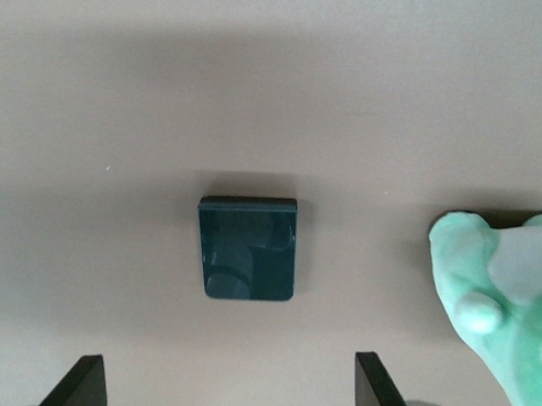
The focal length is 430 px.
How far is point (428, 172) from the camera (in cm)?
29.2
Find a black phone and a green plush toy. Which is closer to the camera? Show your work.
Black phone: at (248, 248), depth: about 31.7 cm
Green plush toy: at (541, 325), depth: about 18.9 cm
Depths: 18.9 < 31.7
Answer: green plush toy
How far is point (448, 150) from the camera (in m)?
0.284
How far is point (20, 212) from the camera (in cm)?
33.3
